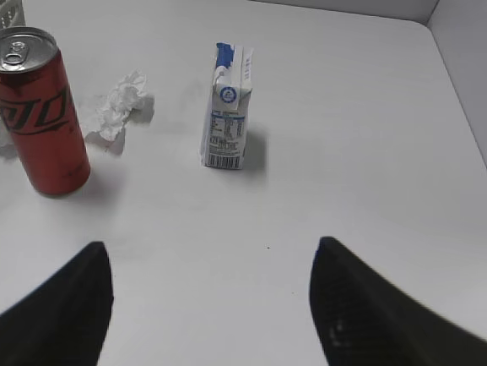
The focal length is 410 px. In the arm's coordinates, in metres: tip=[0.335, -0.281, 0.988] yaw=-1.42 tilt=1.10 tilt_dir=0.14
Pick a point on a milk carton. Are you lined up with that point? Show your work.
Milk carton: at (229, 108)
Going straight down, the gripper lands: below the picture
Gap right in the picture ≈ 0.019 m
Gap up in the picture ≈ 0.221 m
Picture right, in the arm's axes = (cos(yaw), sin(yaw)) = (cos(-1.42), sin(-1.42)) = (0.150, -0.989)
Picture up, in the arm's axes = (-sin(yaw), cos(yaw)) = (0.989, 0.150)
Move = gap right · picture right + gap up · picture up = 0.019 · (0.150, -0.989) + 0.221 · (0.989, 0.150) = (0.221, 0.014) m
Target = tip + move = (0.335, -0.281) + (0.221, 0.014) = (0.556, -0.267) m
Length of the move = √(0.221² + 0.014²) = 0.221 m
Lined up (within 0.02 m)? 0.221 ≥ 0.02, so no
